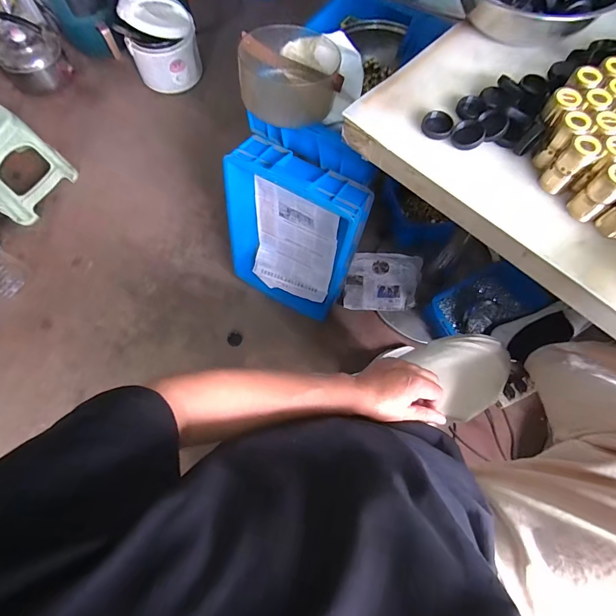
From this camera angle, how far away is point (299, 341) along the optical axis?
1210 mm

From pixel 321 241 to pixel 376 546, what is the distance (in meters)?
0.894

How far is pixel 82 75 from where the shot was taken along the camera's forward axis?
5.357 ft

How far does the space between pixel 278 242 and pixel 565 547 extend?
40.23 inches

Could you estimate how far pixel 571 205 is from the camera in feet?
1.651

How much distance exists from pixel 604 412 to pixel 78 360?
4.461ft

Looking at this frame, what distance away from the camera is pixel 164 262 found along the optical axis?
1.298 metres

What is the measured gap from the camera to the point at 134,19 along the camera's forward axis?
54.15 inches

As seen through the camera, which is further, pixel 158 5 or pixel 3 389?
pixel 158 5

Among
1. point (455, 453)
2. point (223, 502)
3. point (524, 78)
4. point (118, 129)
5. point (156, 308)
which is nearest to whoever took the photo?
point (223, 502)

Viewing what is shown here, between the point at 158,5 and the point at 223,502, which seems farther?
the point at 158,5

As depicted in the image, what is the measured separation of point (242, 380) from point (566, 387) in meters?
0.496

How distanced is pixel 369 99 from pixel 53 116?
5.437 ft

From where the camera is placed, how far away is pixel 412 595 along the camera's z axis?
0.261m

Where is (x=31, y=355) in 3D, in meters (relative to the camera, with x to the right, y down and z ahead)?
(-0.927, 0.160, 1.223)

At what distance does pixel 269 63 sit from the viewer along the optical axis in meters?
0.810

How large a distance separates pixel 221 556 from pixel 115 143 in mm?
1771

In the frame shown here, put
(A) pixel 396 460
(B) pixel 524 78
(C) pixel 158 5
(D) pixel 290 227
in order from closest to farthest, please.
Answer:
(A) pixel 396 460 < (B) pixel 524 78 < (D) pixel 290 227 < (C) pixel 158 5

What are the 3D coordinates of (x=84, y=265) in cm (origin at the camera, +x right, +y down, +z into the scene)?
(-82.0, -15.8, 133.6)

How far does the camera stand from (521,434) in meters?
1.074

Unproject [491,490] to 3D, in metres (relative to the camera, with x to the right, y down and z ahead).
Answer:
(0.218, 0.216, 0.431)

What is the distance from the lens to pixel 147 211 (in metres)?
1.416

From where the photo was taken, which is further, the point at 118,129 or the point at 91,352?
the point at 118,129
